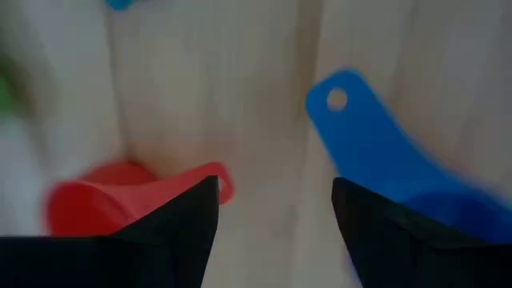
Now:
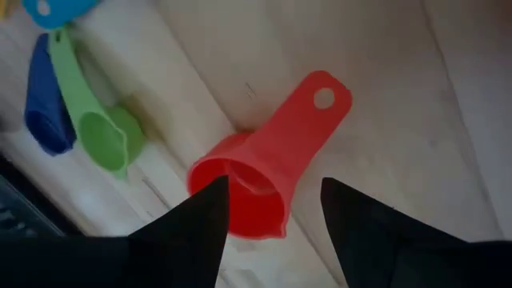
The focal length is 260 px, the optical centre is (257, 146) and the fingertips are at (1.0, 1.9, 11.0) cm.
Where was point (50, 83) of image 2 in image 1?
out of view
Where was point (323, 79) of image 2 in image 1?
[218, 167]
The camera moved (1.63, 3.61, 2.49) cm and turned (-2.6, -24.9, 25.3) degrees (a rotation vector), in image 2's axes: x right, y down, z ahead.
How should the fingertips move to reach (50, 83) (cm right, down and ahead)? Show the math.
Match in image 1: out of view, so can't triangulate
Estimated depth ≈ 22.5 cm
Right of the camera ≈ -18.2 cm
Down from the camera ≈ -5.5 cm
Offset = (right, down, depth) − fingertips = (-18.2, -5.5, 22.5) − (1.0, 1.9, 11.0) = (-19.2, -7.4, 11.5) cm
Between the fingers? no
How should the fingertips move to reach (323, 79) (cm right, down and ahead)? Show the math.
Match in image 1: (218, 167)
Lens distortion: small
Corrected for the turn = (218, 167) rotated by (2.6, 24.9, -25.3) degrees = (340, 146)
Shift in y = 146 − 79 = 67 px
Pixels from centre = 146 − 146 = 0 px
Depth = (focal length × move down − pixels from centre × move ahead) / shift = (260 × 3.61 − 0 × 2.49) / 67 = (938.6 − 0) / 67 = 938.6 / 67 = 14.0 cm
Right of the camera = (x − centre x) × depth / focal length = (323 − 257) × 14.0 / 260 = 3.6 cm
Down from the camera = (y − centre y) × depth / focal length = (79 − 146) × 14.0 / 260 = -3.6 cm
Offset = (right, down, depth) − fingertips = (3.6, -3.6, 14.0) − (1.0, 1.9, 11.0) = (2.6, -5.5, 3.0) cm
Between the fingers? no
